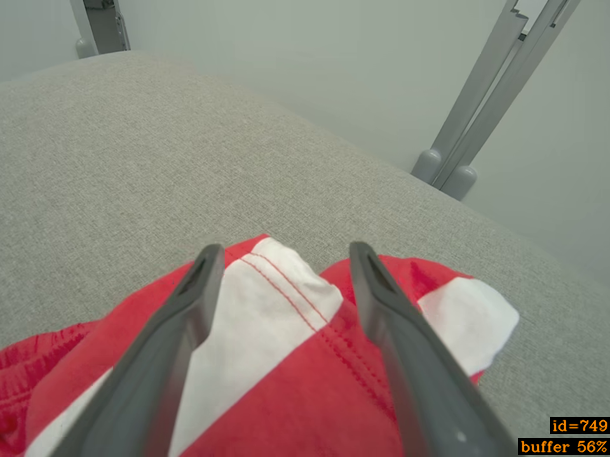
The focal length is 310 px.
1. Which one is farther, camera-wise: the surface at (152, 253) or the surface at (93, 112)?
surface at (93, 112)
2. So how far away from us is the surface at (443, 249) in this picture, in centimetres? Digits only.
25
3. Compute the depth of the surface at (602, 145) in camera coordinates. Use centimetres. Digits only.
45
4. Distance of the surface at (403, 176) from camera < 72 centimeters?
yes
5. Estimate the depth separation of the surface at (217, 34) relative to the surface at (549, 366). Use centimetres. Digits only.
51
